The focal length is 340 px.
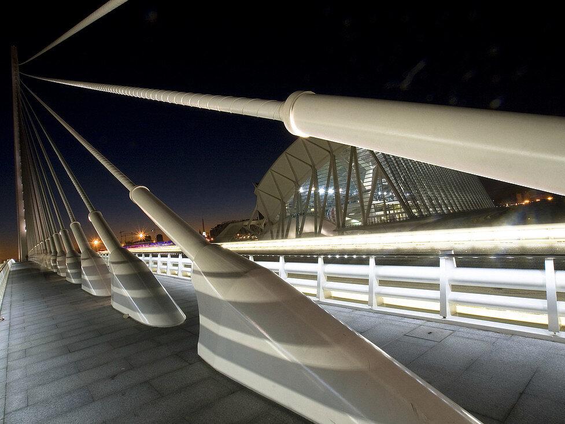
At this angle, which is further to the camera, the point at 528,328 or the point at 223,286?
the point at 528,328

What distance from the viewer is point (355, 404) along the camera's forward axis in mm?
2240

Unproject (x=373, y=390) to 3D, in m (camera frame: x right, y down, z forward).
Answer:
(0.60, 1.17, 2.23)

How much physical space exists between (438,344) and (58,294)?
12.5 meters

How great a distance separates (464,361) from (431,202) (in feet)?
136

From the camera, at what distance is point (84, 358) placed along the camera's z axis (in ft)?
15.0

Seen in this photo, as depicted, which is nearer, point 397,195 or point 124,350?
point 124,350

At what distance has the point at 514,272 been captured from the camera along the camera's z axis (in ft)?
14.0

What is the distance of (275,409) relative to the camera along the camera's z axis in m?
2.78

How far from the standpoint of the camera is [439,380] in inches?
122

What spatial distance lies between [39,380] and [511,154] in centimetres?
501

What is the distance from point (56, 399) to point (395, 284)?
7122 mm

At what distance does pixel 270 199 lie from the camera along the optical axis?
53809 millimetres

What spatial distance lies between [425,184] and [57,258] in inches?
1745

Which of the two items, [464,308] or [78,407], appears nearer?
[78,407]

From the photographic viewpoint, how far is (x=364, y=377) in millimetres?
2304

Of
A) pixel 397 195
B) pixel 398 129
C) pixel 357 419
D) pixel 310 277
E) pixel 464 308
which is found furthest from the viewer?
pixel 397 195

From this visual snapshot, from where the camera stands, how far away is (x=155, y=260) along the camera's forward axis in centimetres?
1756

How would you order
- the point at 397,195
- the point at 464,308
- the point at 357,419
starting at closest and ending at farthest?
the point at 357,419
the point at 464,308
the point at 397,195

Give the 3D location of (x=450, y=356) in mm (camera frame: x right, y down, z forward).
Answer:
(1830, 1569, 3675)

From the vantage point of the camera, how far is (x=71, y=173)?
39.7 ft

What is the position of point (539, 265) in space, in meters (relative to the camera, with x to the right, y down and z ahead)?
(7.94, 1.64, 10.36)

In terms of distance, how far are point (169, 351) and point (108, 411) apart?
1.47m
